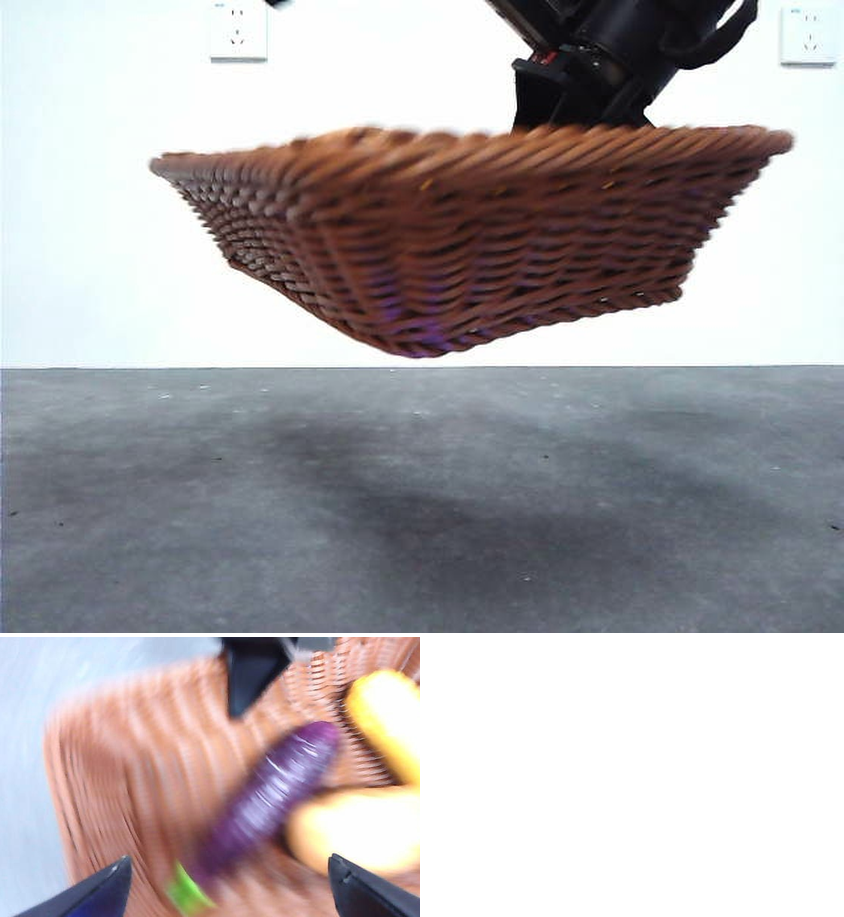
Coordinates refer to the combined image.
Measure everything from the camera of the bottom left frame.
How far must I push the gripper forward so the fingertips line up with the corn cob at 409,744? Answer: Close to 15.8 centimeters.
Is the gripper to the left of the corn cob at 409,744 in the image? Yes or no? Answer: Yes.
